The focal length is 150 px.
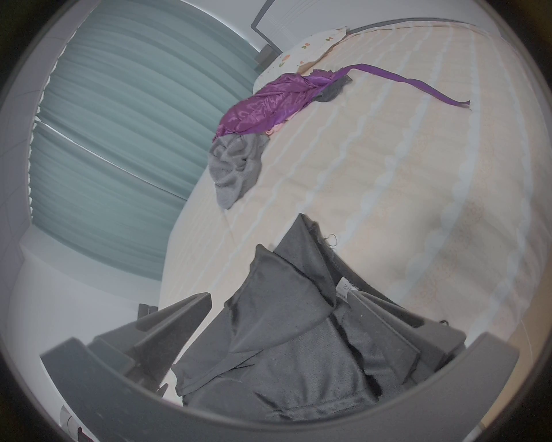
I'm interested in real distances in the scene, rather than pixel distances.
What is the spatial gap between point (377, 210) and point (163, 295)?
42.92 inches

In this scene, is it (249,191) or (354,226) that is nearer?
(354,226)

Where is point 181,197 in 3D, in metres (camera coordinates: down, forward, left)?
(-0.265, 1.478, 1.050)

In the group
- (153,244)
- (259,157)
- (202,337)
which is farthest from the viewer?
(153,244)

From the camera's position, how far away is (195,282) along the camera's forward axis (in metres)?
0.398

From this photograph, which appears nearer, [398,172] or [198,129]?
[398,172]

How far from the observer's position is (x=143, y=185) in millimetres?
1222

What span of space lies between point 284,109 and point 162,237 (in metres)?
2.020

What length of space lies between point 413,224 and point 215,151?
0.410 m

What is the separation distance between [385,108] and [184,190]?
174.7 centimetres

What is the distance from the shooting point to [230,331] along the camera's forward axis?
0.646 feet

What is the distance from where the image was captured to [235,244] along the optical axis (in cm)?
30.4

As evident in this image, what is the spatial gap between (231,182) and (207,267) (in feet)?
0.754

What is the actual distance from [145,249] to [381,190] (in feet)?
7.939

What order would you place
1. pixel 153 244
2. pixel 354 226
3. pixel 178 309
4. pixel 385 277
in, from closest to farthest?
pixel 178 309
pixel 385 277
pixel 354 226
pixel 153 244

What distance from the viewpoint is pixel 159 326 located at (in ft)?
0.147

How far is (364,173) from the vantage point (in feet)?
0.515

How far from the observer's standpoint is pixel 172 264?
30.11 inches

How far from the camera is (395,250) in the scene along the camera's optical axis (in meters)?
0.109

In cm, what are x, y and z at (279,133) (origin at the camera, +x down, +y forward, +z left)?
(-23.4, 36.3, -1.1)

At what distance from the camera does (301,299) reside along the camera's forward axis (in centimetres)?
14.1

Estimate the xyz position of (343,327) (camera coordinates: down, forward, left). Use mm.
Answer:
(94, 108, -61)

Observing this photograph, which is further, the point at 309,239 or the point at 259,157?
the point at 259,157
